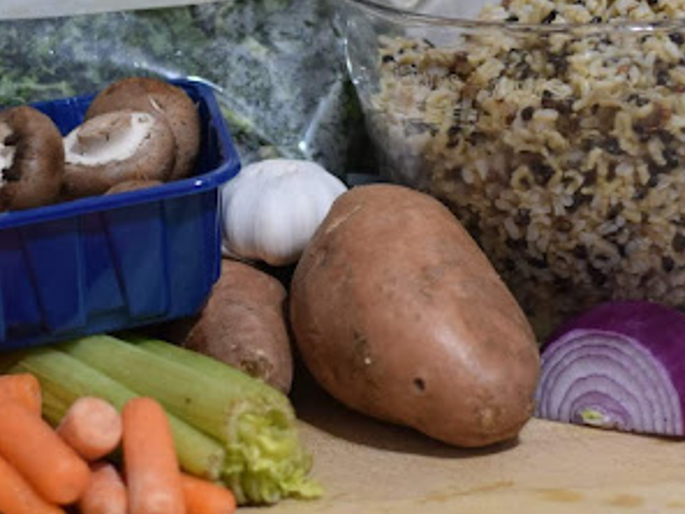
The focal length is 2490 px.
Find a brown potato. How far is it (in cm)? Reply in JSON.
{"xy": [413, 320], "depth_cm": 99.3}
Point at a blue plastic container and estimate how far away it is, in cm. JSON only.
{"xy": [49, 253], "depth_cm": 99.6}
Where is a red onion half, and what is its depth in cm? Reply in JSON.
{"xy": [637, 371], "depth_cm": 102.0}
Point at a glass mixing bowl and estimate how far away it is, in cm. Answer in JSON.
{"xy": [612, 98], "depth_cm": 102.7}
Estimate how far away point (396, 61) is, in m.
1.08
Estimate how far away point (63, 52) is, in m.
1.11
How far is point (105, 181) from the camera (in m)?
1.02
